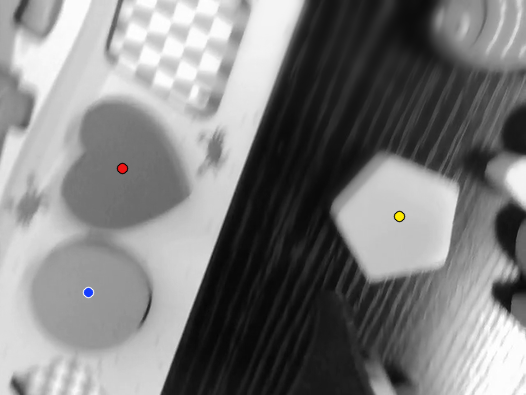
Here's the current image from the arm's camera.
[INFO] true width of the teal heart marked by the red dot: 0.035 meters
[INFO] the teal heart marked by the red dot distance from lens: 0.143 meters
